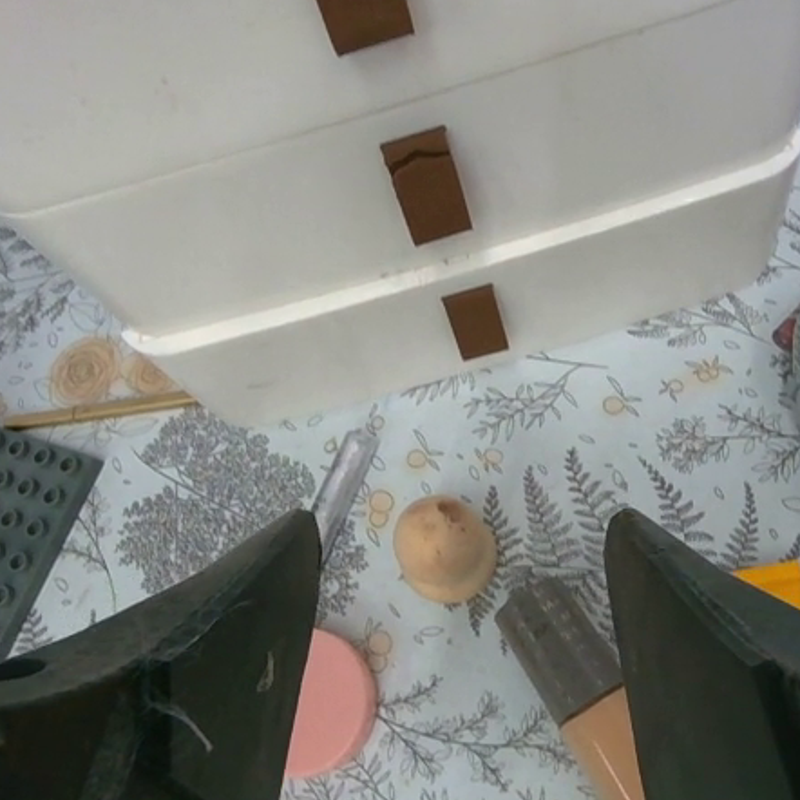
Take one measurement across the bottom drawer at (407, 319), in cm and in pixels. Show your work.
Real size ≈ 24.8 cm
Opposite edges: (184, 387), (782, 207)
Size in pixels = √((782 − 184)² + (387 − 207)²) = 625 px
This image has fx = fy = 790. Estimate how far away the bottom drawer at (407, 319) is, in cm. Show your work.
Distance = focal length × real size / size in pixels = 790 × 24.8 / 625 = 31.3 cm
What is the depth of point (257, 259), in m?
0.266
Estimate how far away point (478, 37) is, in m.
0.203
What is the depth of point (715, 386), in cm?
33.1
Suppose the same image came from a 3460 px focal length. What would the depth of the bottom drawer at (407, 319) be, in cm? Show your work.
Distance = focal length × real size / size in pixels = 3460 × 24.8 / 625 = 137.3 cm
